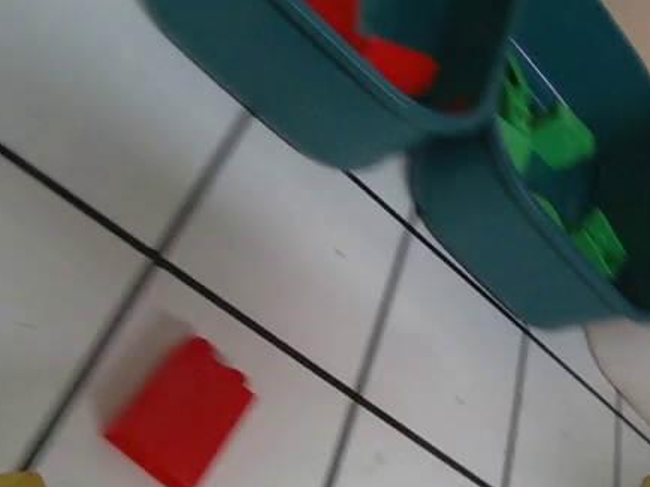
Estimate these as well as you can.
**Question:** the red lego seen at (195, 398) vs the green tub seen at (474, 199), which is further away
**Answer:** the green tub

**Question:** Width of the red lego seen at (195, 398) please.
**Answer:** approximately 0.040 m

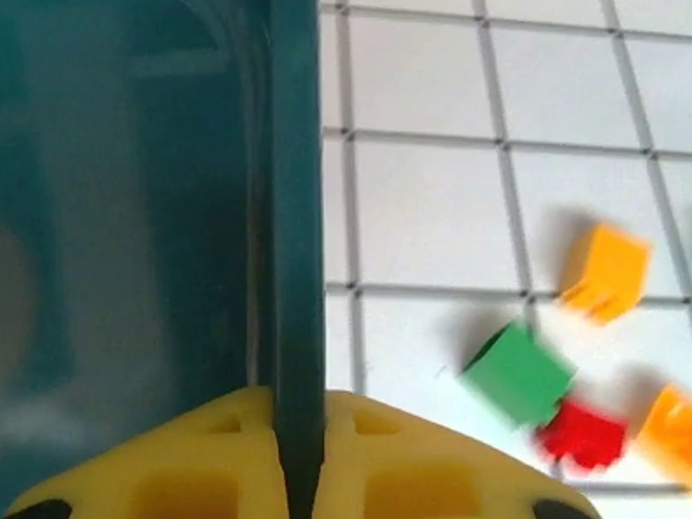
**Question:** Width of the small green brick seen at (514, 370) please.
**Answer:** approximately 0.044 m

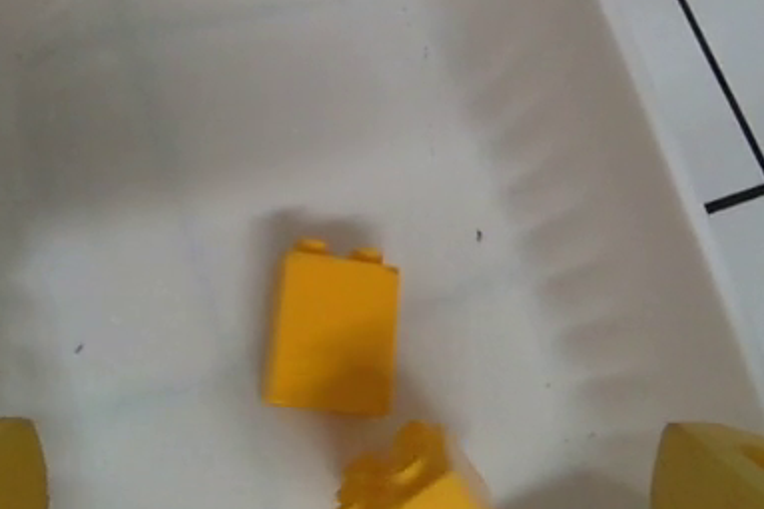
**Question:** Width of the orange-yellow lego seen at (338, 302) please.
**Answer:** approximately 0.031 m

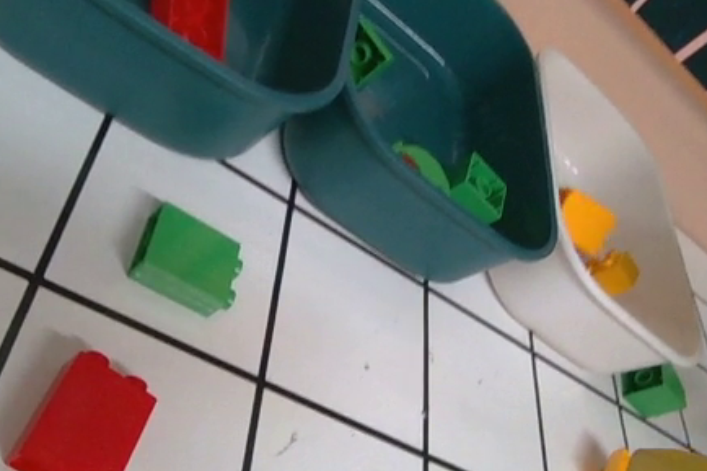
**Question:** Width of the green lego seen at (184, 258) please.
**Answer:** approximately 0.040 m

